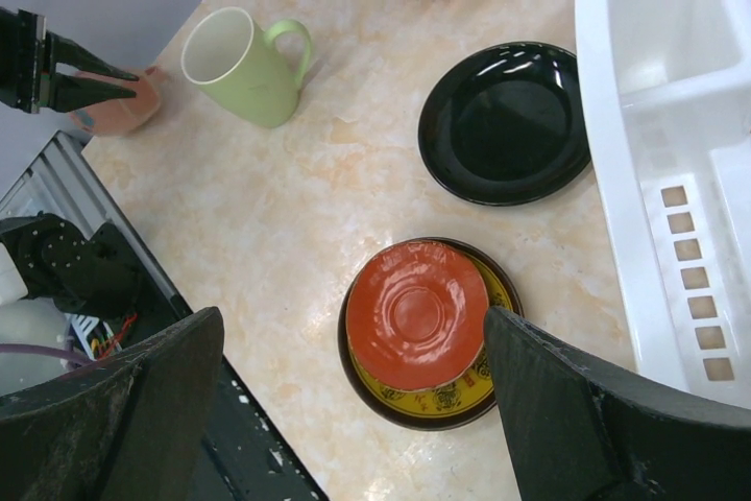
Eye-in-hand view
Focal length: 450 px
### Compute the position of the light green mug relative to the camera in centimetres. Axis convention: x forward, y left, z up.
(43.3, 14.1, 20.4)

